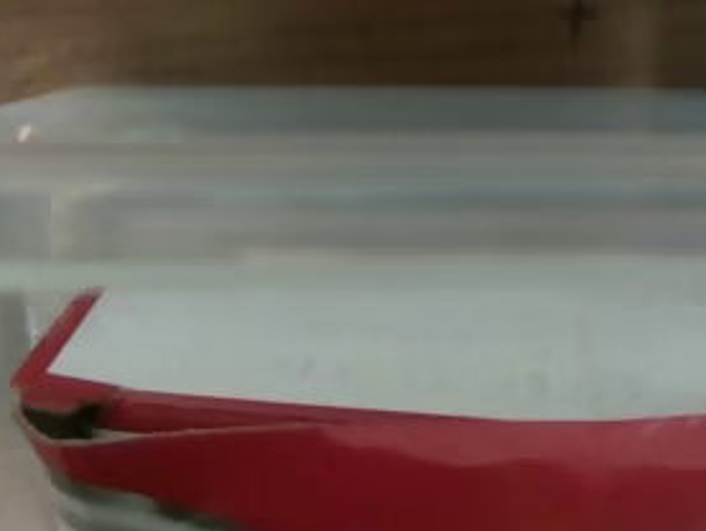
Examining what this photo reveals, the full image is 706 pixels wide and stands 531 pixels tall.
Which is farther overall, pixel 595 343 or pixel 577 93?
pixel 577 93

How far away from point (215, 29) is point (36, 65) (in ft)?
0.093

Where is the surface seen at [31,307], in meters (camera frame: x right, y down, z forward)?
(-0.054, 0.007, 0.150)

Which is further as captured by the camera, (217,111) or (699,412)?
(217,111)

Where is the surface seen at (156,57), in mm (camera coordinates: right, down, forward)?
(-30, -32, 135)

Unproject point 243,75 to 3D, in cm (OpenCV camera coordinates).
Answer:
(-1.7, -3.0, 13.4)

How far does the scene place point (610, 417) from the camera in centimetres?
5.9

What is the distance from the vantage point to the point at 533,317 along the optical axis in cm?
6.9

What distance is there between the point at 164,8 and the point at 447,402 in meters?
0.093

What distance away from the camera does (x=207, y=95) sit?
13.6 centimetres

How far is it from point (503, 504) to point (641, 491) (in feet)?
0.033

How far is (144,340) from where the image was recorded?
0.228 feet

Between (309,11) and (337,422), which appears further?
(309,11)

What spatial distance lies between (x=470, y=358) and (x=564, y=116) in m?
0.077

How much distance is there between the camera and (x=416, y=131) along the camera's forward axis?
0.136 m

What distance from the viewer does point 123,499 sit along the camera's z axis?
0.207 feet

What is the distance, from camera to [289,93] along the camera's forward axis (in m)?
0.135

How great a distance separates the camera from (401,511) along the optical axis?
60 mm

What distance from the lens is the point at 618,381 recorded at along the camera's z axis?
62mm

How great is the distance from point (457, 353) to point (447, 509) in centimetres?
1.2
